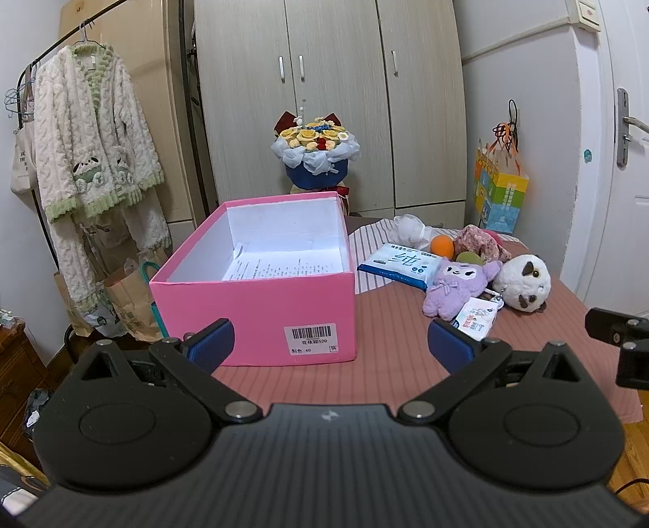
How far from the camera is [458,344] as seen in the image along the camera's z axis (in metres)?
0.108

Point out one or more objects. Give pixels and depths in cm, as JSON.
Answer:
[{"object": "white-and-brown plush ball", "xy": [523, 282], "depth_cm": 31.2}, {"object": "flowered cloth", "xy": [480, 239], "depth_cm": 41.6}, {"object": "fluffy robe", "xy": [93, 163], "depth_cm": 75.2}, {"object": "open pink box", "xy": [260, 308], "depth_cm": 26.7}, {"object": "flower bouquet", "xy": [314, 152], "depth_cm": 83.1}, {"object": "small tissue pack", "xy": [476, 317], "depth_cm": 31.3}]

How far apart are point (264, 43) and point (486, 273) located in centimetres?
104.9

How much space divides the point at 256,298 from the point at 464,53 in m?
1.338

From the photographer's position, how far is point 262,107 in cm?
100.3

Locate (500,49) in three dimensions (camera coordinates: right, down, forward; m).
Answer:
(0.597, -0.694, 0.743)

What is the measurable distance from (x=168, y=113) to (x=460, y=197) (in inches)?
51.47

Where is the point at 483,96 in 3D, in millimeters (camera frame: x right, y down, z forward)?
(610, -602, 963)

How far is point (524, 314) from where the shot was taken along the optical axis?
330 mm

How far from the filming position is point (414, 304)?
38.6 cm

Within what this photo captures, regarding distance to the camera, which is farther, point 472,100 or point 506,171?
point 472,100

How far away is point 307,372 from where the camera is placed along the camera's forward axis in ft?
0.964

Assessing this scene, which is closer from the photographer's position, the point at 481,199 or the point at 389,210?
the point at 481,199

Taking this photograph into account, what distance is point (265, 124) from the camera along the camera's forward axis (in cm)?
103.0

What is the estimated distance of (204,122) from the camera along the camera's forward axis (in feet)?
3.277

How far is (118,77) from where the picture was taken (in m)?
0.818

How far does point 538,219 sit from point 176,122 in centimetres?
137.8

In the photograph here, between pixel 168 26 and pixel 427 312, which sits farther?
pixel 168 26
